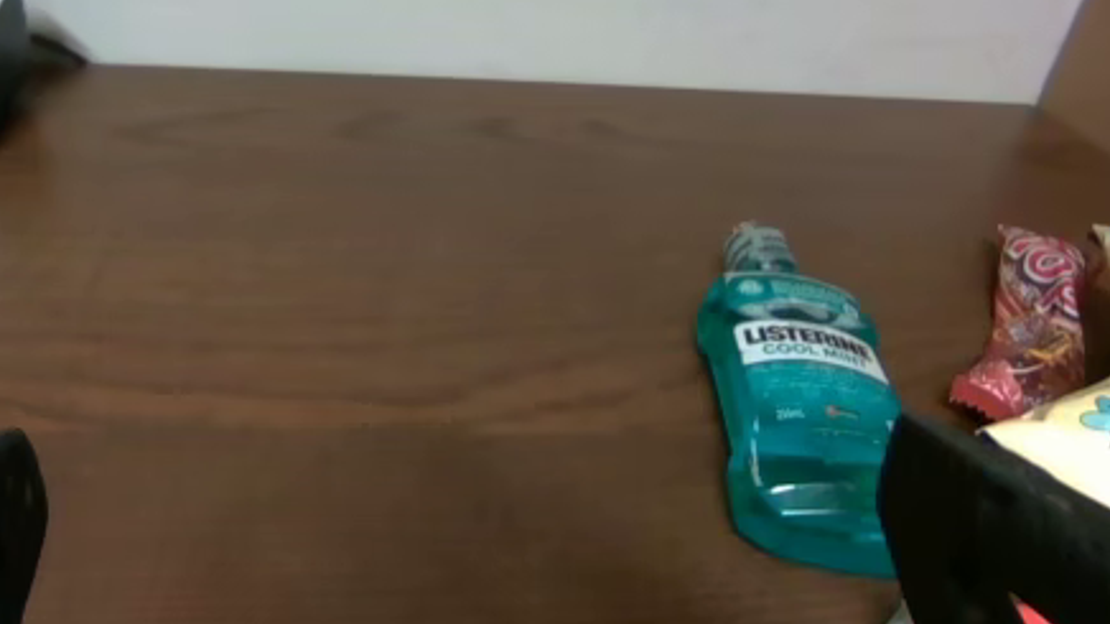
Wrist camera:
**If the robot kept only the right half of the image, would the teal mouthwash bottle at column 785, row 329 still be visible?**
Yes.

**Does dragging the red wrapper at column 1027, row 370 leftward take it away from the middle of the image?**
No.

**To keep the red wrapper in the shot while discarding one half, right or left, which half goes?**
Left.

